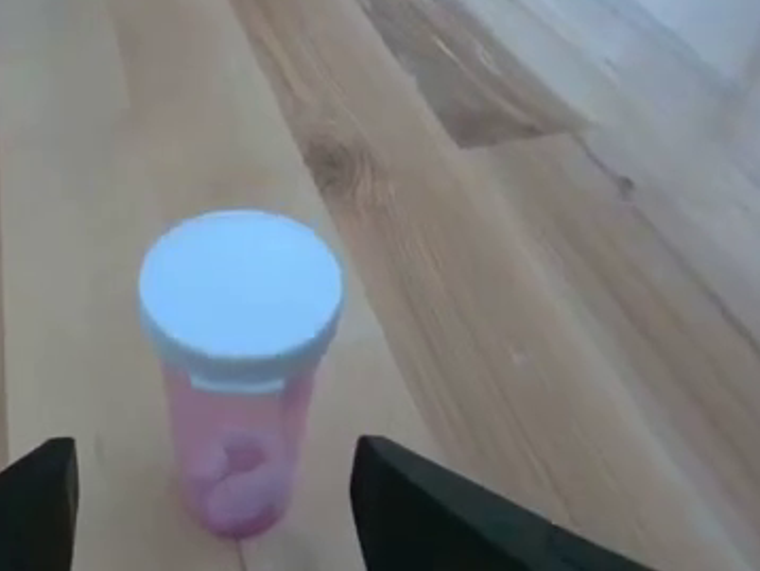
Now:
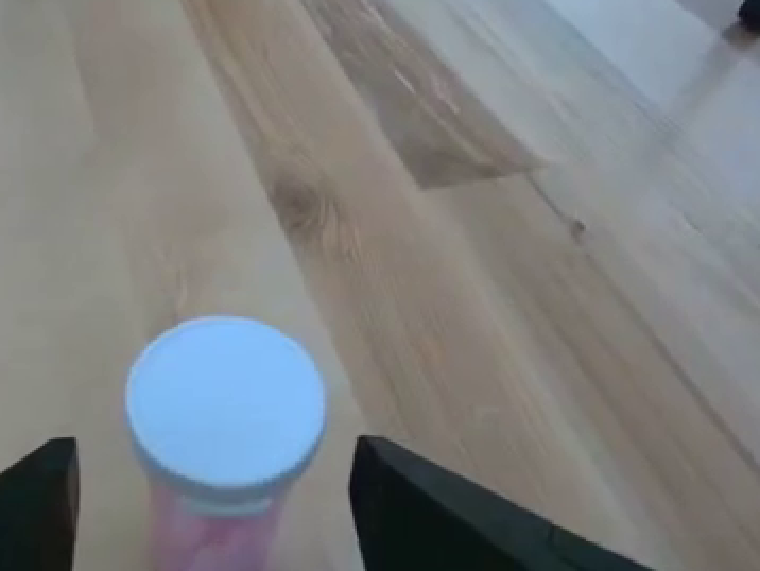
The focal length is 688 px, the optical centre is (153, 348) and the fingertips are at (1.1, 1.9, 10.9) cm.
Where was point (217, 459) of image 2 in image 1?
[231, 338]
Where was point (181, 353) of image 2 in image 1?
[199, 246]
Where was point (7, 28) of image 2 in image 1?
[50, 7]
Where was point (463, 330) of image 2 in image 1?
[501, 279]
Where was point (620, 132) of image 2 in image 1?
[676, 94]
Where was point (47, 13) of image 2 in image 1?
out of view
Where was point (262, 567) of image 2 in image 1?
[284, 499]
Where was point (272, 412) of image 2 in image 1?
[288, 297]
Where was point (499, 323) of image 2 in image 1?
[540, 273]
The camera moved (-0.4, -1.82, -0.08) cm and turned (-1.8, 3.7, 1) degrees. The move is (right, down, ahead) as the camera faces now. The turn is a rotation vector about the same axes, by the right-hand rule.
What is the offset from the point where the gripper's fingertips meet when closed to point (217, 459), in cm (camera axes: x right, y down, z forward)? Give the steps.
Same point in image 1: (231, 338)
Lens distortion: small
Corrected for the turn = (231, 338) rotated by (1.8, -3.7, -1) degrees = (186, 315)
Parallax in y = 315 - 459 = -144 px
Pixels from centre = 315 - 348 = -33 px
Depth = (focal length * move down - pixels from centre * move ahead) / parallax = (688 * (-1.82) - (-33) * (-0.08)) / (-144) = (-1252.16 - 2.64) / (-144) = -1254.8 / (-144) = 8.7 cm
Right of the camera = (x - centre x) * depth / focal length = (217 - 153) * 8.7 / 688 = 0.8 cm
Down from the camera = (y - centre y) * depth / focal length = (459 - 348) * 8.7 / 688 = 1.4 cm
Offset = (right, down, depth) - fingertips = (0.8, 1.4, 8.7) - (1.1, 1.9, 10.9) = (-0.3, -0.5, -2.2) cm
If I closed now, would that point be between the fingertips? maybe
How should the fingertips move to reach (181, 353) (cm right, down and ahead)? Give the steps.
Same point in image 1: (199, 246)
Lens distortion: small
Corrected for the turn = (199, 246) rotated by (1.8, -3.7, -1) degrees = (153, 224)
Parallax in y = 224 - 353 = -129 px
Pixels from centre = 224 - 348 = -124 px
Depth = (focal length * move down - pixels from centre * move ahead) / parallax = (688 * (-1.82) - (-124) * (-0.08)) / (-129) = (-1252.16 - 9.92) / (-129) = -1262.08 / (-129) = 9.8 cm
Right of the camera = (x - centre x) * depth / focal length = (181 - 153) * 9.8 / 688 = 0.4 cm
Down from the camera = (y - centre y) * depth / focal length = (353 - 348) * 9.8 / 688 = 0.1 cm
Offset = (right, down, depth) - fingertips = (0.4, 0.1, 9.8) - (1.1, 1.9, 10.9) = (-0.7, -1.8, -1.1) cm
If I closed now, would that point be between the fingertips? no
